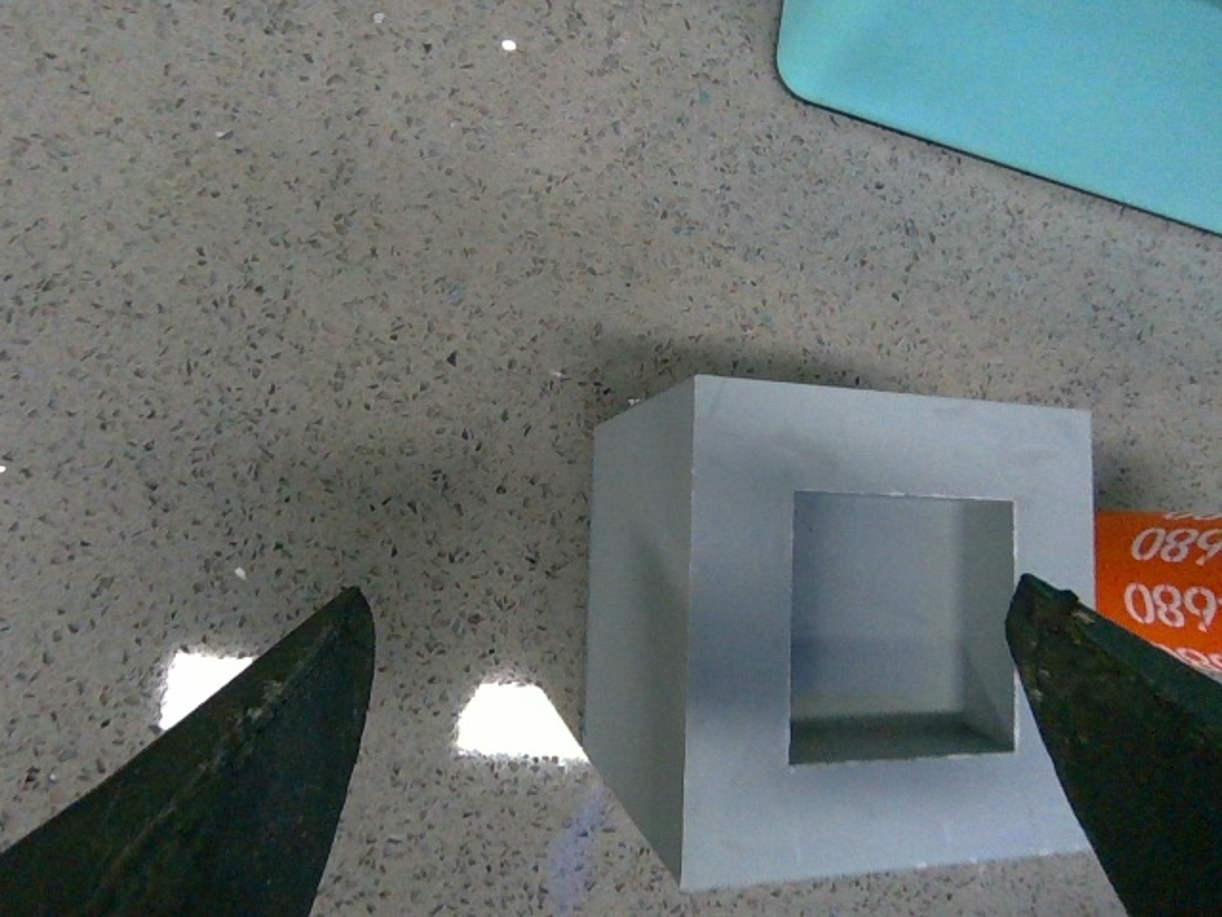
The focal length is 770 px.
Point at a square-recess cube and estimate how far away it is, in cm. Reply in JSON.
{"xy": [808, 711], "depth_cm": 15.1}
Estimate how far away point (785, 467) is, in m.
0.139
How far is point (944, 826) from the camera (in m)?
0.142
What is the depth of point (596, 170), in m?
0.218
